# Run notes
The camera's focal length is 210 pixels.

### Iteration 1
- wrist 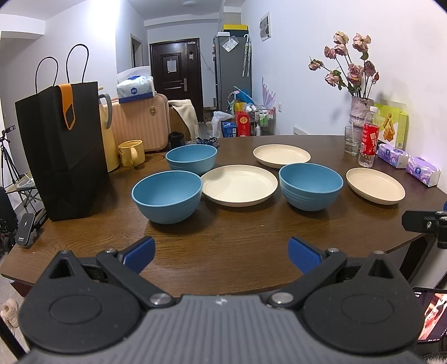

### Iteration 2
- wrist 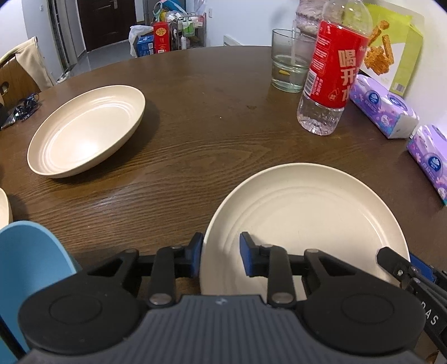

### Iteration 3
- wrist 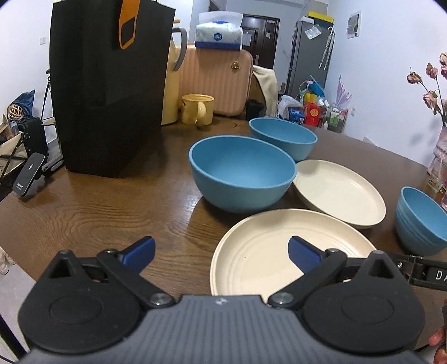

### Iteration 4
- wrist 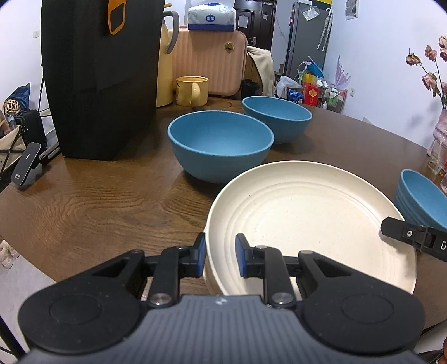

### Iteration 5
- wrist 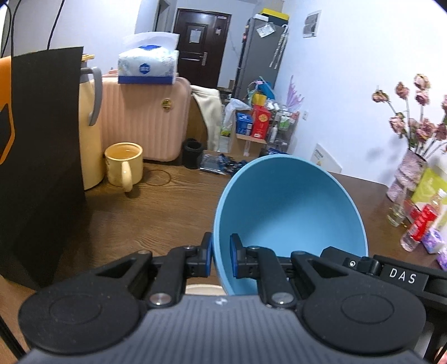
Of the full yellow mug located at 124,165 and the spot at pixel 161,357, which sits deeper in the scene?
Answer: the full yellow mug located at 124,165
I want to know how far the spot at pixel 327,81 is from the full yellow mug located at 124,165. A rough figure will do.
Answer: 180 centimetres
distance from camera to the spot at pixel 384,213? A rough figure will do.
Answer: 62 centimetres
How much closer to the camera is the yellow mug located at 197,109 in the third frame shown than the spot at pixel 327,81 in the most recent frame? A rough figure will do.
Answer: 95 centimetres
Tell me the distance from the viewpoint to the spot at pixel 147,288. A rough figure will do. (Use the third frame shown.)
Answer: 6 centimetres
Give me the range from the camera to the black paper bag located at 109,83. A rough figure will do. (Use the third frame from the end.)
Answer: 26 centimetres
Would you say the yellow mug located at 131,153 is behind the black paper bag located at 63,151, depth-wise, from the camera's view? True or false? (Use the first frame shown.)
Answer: true
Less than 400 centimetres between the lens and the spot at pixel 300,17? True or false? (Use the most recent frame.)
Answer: true
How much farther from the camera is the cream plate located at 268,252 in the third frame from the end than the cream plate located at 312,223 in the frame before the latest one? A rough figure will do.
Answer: 4 centimetres
